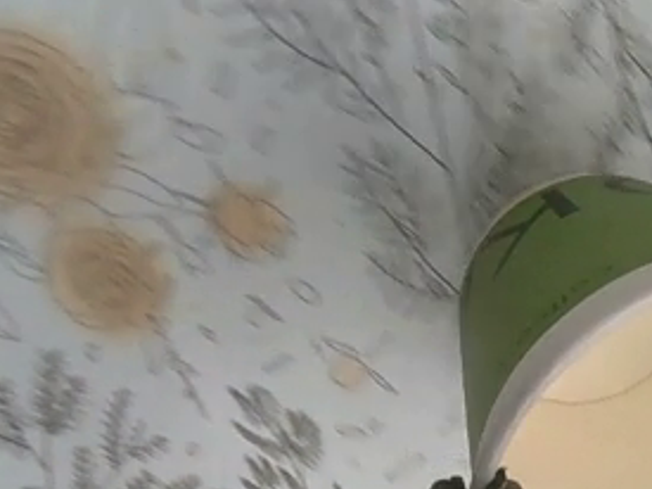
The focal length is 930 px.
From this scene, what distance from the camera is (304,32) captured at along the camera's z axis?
0.22 metres

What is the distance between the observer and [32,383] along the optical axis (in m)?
0.25

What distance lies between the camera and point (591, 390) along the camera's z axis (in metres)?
0.21

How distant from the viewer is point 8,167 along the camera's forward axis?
0.766 feet

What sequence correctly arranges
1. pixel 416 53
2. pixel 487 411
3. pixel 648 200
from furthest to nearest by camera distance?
pixel 416 53
pixel 648 200
pixel 487 411

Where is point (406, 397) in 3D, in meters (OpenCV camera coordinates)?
(0.022, 0.042, 0.252)

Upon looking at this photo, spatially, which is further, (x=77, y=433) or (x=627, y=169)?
(x=77, y=433)

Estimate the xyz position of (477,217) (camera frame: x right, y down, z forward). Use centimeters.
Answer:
(3.8, -0.7, 23.3)

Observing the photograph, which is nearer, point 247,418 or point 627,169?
point 627,169

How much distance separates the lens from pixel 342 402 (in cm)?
25.3

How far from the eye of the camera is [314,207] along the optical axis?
0.768 feet

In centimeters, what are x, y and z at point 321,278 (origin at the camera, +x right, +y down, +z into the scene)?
(-0.1, 0.9, 24.1)

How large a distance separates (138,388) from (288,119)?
0.08 m

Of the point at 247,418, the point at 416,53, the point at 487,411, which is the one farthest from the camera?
the point at 247,418

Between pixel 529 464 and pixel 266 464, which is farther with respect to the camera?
pixel 266 464

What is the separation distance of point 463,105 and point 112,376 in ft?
0.37

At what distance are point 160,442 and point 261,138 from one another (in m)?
0.09

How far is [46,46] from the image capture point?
0.22 m

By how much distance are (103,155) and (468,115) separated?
0.279 feet

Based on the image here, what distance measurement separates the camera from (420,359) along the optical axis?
248 millimetres

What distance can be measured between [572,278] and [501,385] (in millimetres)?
21

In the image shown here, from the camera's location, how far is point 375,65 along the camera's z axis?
0.22 m

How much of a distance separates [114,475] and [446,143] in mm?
129
